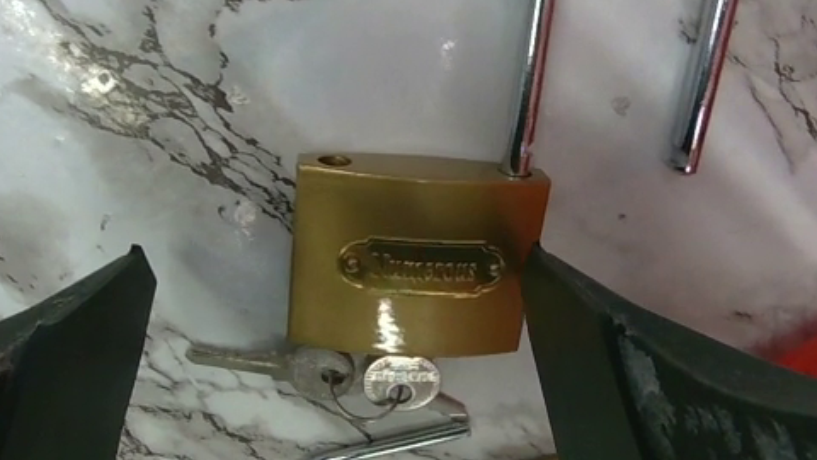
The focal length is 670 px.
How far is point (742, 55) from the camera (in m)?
0.15
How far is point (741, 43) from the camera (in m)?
0.15
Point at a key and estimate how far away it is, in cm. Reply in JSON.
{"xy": [320, 373], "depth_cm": 16.4}
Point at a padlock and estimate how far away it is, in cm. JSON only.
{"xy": [412, 246], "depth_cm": 14.8}
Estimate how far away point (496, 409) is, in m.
0.18
